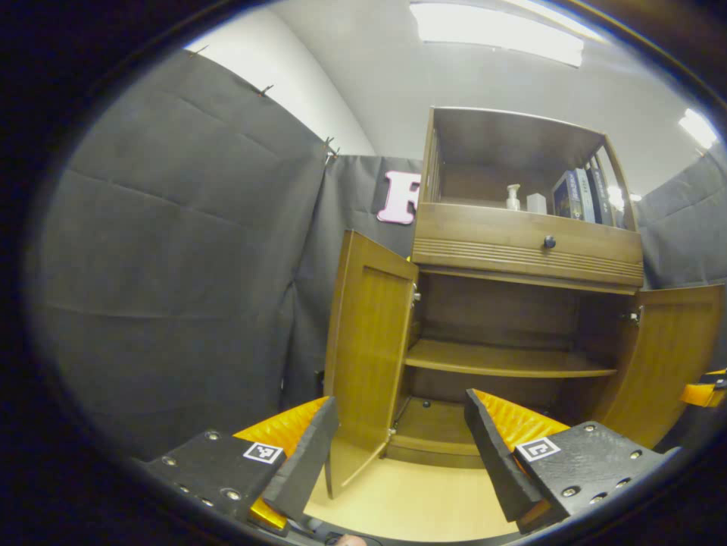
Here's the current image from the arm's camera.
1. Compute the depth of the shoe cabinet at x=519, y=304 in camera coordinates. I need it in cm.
The depth is 70.3 cm.
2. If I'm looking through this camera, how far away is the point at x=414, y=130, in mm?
Estimated at 2049 mm.
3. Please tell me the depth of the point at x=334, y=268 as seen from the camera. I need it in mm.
Roughly 1099 mm from the viewpoint.
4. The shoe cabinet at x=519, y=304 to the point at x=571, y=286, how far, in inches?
My estimate is 14.0 in.
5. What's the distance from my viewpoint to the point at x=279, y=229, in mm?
Roughly 990 mm.
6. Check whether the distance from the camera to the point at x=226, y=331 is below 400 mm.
no
